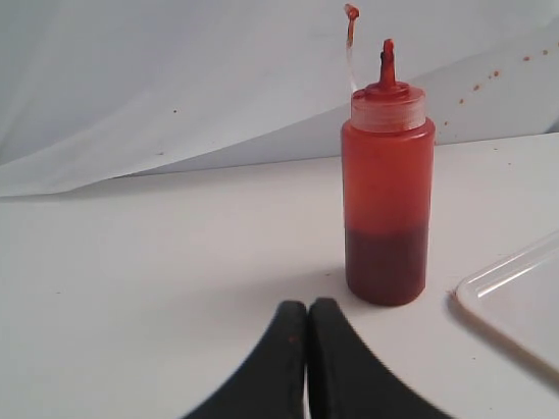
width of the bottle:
0.06 meters.
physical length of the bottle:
0.19 meters.
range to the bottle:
0.34 meters.
